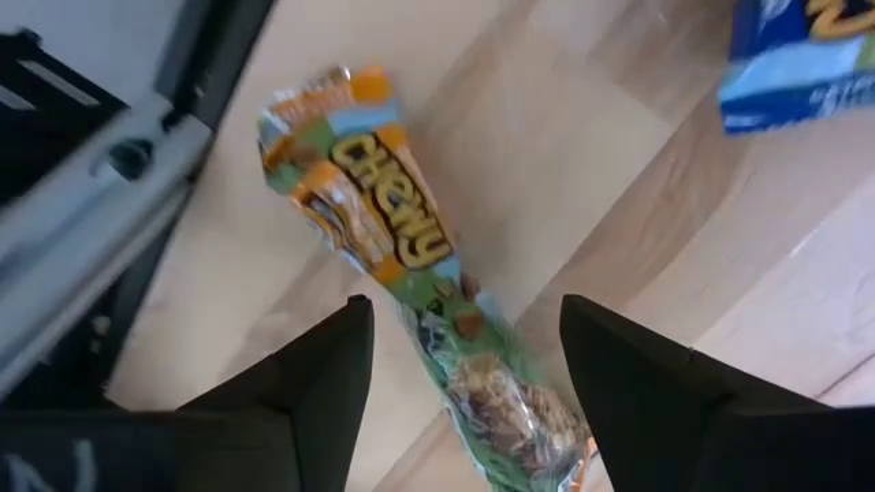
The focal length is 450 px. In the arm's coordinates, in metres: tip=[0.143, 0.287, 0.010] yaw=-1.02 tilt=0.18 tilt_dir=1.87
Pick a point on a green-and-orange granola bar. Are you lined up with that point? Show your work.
Green-and-orange granola bar: at (397, 274)
Spot straight below the gripper: (479, 310)
Gap right in the picture ~ -0.020 m
Gap up in the picture ~ 0.009 m
Picture right, in the arm's axes = (cos(yaw), sin(yaw)) = (cos(-1.02), sin(-1.02)) = (0.523, -0.852)
Picture up, in the arm's axes = (-sin(yaw), cos(yaw)) = (0.852, 0.523)
Move = gap right * picture right + gap up * picture up = -0.020 * (0.523, -0.852) + 0.009 * (0.852, 0.523) = (-0.003, 0.022) m
Goal = tip + move = (0.143, 0.287) + (-0.003, 0.022) = (0.140, 0.309) m
Distance to move = sqrt((-0.003)**2 + 0.022**2) = 0.022 m
Lined up (within 0.02 m)? 0.022 >= 0.02, so no
